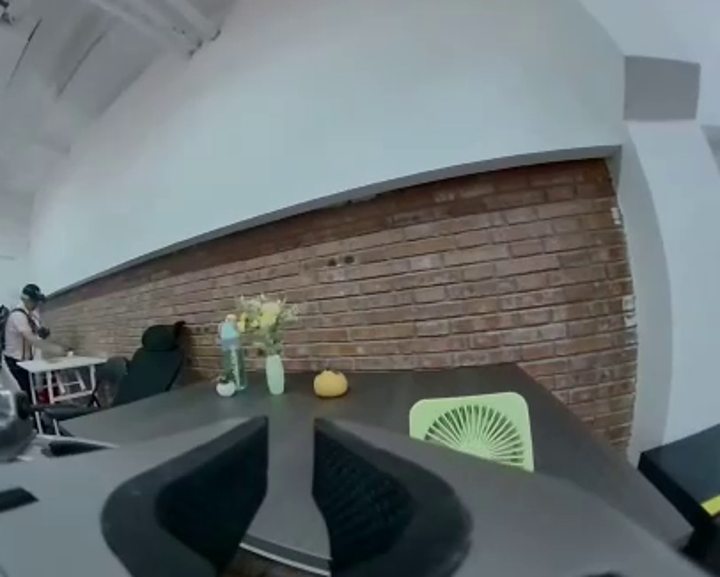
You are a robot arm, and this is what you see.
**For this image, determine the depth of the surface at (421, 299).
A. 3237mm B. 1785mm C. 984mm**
C

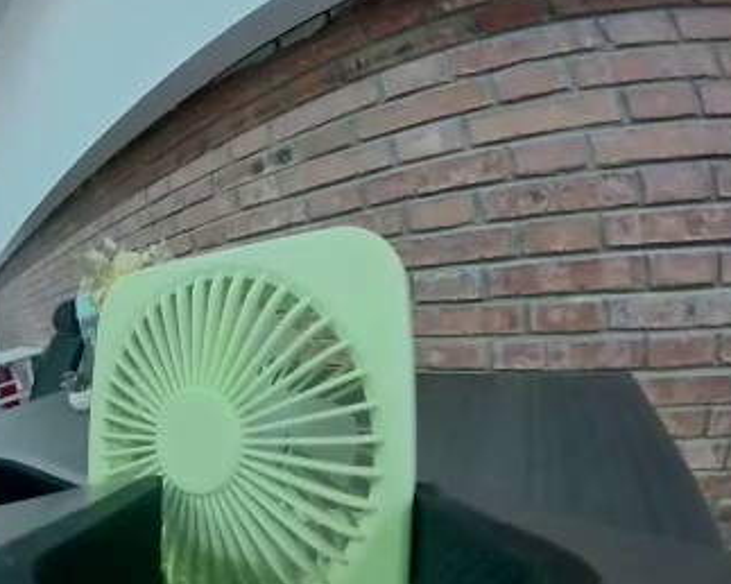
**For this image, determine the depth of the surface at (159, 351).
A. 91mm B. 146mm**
A

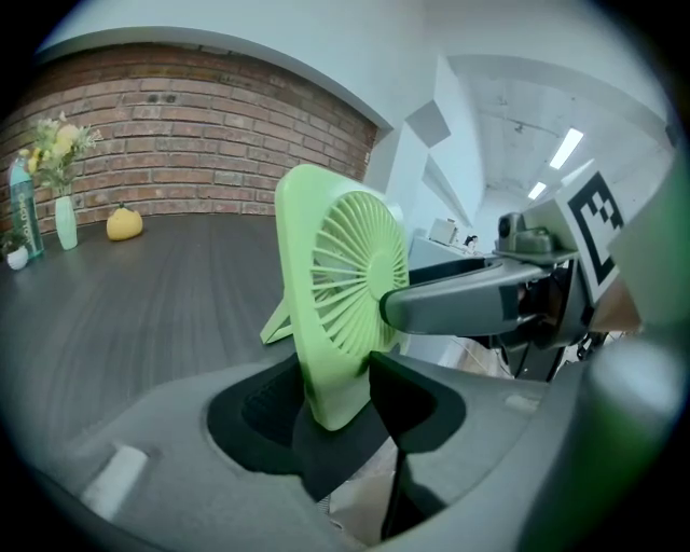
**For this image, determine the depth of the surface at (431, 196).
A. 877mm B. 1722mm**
B

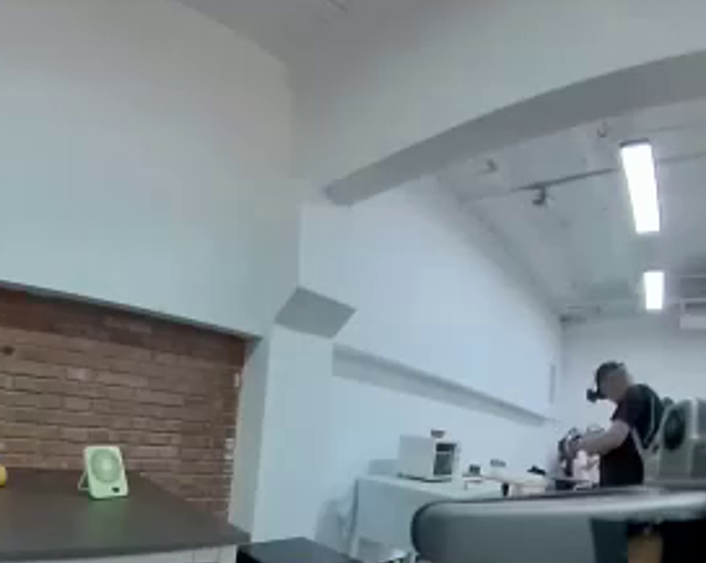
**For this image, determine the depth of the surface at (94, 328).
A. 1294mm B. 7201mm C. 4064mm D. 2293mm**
A

